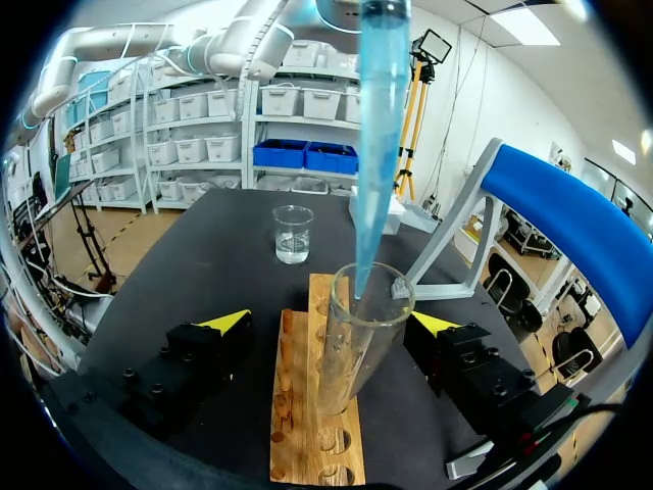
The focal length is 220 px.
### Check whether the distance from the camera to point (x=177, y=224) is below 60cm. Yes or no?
yes

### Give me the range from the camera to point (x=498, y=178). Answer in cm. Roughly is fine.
19cm

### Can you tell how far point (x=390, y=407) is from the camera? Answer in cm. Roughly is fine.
18cm

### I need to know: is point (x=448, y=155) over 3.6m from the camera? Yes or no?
no

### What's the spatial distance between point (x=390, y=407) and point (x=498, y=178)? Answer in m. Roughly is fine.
0.29m

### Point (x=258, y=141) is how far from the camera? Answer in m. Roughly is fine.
1.82m

